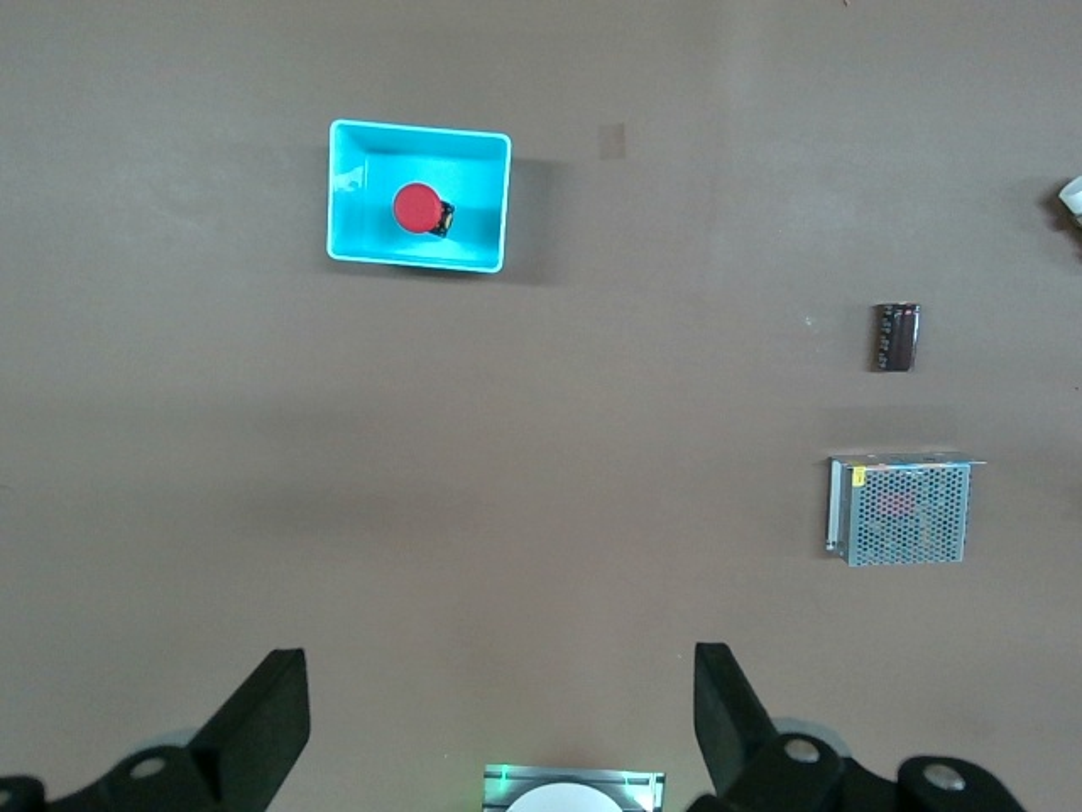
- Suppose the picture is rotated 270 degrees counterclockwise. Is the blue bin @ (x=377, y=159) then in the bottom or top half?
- top
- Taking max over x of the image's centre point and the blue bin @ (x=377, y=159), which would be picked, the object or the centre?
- the centre
